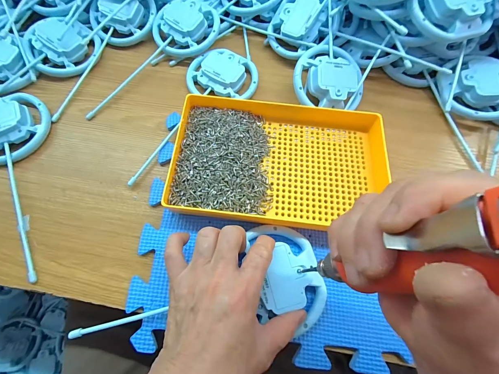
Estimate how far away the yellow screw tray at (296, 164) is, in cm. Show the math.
Edge pixels: (172, 153), (390, 176)
True size ≈ 26.8 cm
Size in pixels = √((390 − 172)² + (176 − 153)²) = 219 px
Focal length ≈ 250 px
Depth = focal length × true size ÷ size in pixels = 250 × 26.8 ÷ 219 = 30.6 cm
